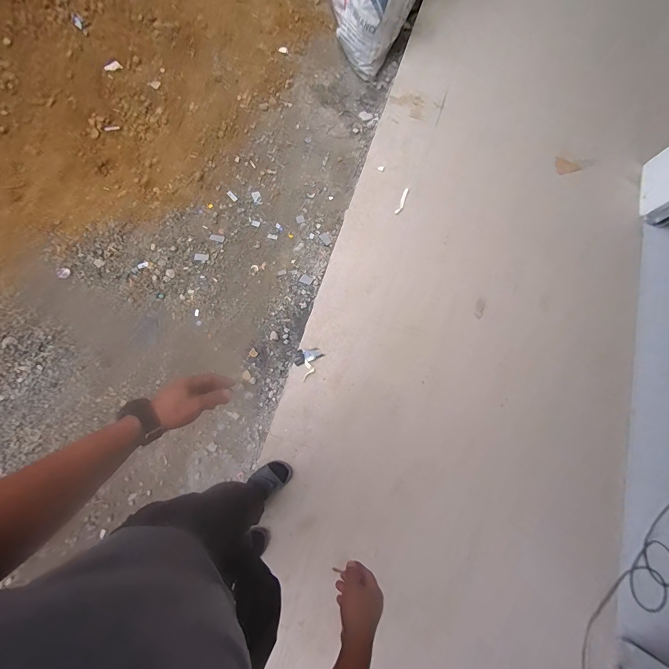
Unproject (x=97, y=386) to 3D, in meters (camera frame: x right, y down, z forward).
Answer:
(-1.154, 0.254, 1.640)

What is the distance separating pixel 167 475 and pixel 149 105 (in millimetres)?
2093

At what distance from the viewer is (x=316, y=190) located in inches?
75.82

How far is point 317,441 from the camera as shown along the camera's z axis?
57.42 inches

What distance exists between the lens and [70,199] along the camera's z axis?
6.085ft

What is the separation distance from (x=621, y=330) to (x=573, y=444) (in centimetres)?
73.7

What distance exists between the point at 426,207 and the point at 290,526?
5.520ft

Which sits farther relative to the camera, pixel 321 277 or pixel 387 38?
pixel 387 38

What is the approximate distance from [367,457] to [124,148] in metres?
2.139

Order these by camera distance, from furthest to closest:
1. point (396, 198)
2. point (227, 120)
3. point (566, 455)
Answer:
point (227, 120), point (396, 198), point (566, 455)

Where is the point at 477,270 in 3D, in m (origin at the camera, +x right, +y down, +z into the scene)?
(0.763, -0.342, 1.799)

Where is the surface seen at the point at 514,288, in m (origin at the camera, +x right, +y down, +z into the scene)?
(0.976, -0.251, 1.827)

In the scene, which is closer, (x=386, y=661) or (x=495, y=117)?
(x=386, y=661)

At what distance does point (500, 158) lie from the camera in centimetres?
205.1

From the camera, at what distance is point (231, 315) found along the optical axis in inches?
67.28

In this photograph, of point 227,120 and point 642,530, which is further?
point 227,120

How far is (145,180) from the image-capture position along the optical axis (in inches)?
73.90

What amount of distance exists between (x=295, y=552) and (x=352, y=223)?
4.967 ft

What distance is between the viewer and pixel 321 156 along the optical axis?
2.019 metres

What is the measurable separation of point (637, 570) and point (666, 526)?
246mm

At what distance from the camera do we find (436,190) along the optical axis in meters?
1.894

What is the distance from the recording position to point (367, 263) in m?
1.689

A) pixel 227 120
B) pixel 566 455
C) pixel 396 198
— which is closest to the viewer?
pixel 566 455
